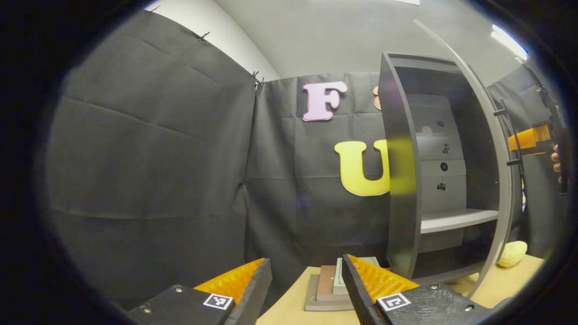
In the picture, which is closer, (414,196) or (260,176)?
(414,196)

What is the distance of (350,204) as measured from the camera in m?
0.819

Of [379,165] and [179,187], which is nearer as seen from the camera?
[179,187]

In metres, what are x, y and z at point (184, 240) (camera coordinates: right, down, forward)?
(-0.434, 0.344, 0.563)

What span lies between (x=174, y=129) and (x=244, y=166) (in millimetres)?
514

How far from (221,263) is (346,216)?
67.6 cm

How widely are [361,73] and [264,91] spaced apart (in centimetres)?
74.2

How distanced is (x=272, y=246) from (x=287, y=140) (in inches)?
27.42

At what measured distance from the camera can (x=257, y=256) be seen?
88.2 centimetres

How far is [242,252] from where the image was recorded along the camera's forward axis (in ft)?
2.697

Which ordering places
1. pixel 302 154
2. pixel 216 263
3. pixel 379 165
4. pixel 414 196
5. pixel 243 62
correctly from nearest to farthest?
pixel 414 196 < pixel 216 263 < pixel 379 165 < pixel 302 154 < pixel 243 62

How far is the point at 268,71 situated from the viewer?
240.7cm

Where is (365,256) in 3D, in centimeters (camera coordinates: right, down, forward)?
(37.5, 53.8, 71.8)

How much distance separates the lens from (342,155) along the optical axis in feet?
2.964

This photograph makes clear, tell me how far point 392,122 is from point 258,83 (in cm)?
111.5

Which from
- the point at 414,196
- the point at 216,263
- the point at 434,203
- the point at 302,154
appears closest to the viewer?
the point at 414,196

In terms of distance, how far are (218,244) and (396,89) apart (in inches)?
39.84

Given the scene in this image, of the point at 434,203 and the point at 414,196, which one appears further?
the point at 434,203

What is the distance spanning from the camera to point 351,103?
1.024 m

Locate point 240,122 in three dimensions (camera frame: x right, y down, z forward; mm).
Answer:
(-313, -290, 1066)

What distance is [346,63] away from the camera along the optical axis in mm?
2294

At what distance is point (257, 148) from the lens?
1.068 meters

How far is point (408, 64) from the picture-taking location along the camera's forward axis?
0.450 m
